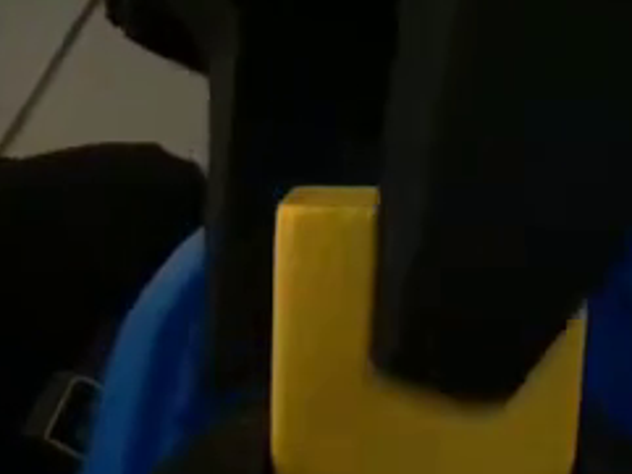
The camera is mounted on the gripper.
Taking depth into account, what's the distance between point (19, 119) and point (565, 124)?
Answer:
96.9 in
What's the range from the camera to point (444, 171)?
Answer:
2.8 in
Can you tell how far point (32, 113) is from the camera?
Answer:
92.5 in
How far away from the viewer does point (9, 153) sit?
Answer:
89.7 in
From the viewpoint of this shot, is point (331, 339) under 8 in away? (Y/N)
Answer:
Y
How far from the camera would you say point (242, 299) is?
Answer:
4.7 in
